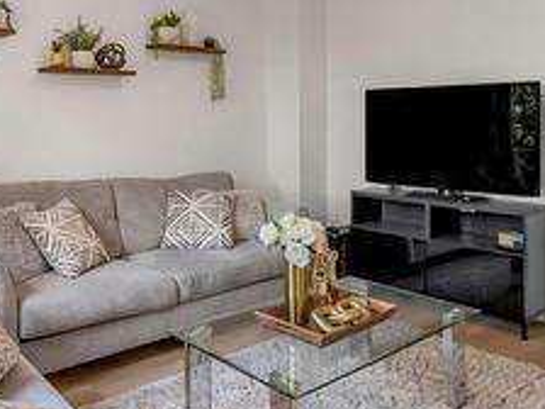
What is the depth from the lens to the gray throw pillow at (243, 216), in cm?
388.7
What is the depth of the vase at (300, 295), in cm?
238.9
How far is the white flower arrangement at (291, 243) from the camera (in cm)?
235.5
